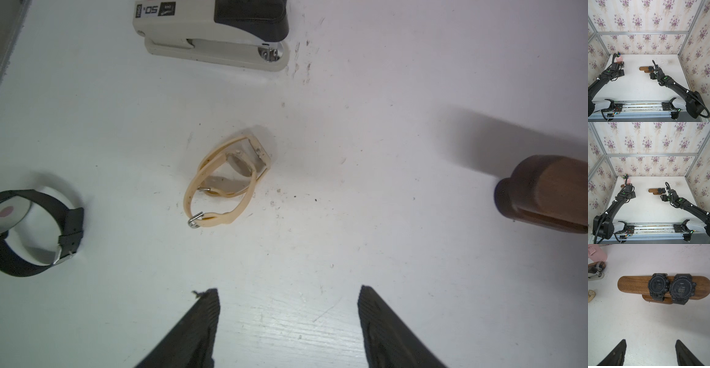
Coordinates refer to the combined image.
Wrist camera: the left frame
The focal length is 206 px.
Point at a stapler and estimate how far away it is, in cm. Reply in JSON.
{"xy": [210, 41], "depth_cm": 22.0}
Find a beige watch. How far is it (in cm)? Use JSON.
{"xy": [223, 182], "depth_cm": 22.2}
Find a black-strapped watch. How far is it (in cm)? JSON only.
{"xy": [67, 235], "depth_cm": 18.2}
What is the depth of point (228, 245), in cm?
21.8
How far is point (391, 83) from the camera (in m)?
0.255
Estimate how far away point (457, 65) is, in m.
0.268
